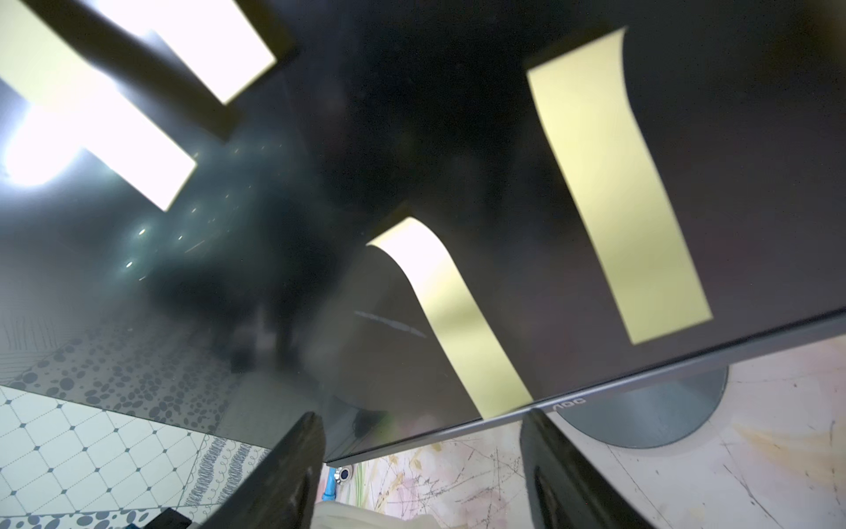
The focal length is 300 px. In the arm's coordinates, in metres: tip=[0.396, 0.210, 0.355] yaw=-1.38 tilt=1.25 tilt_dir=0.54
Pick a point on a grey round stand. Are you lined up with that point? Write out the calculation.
Grey round stand: pixel (653, 415)
Where the gripper would land if lowered straight down: (673, 475)
Gap right in the image ≈ 0.005 m (as if seen from straight overhead; perspective puts the point's pixel left of the landing spot)
Gap up in the image ≈ 0.046 m
Image right, in the arm's axes = (cos(yaw), sin(yaw)) = (cos(-1.38), sin(-1.38)) = (0.190, -0.982)
Image up, in the arm's axes = (-sin(yaw), cos(yaw)) = (0.982, 0.190)
Move = gap right * image right + gap up * image up = 0.005 * (0.190, -0.982) + 0.046 * (0.982, 0.190) = (0.046, 0.004) m
Target = tip + move = (0.396, 0.210) + (0.046, 0.004) = (0.442, 0.214) m
Distance to move = sqrt(0.046^2 + 0.004^2) = 0.046 m
Lined up (within 0.02 m)? 0.046 >= 0.02, so no
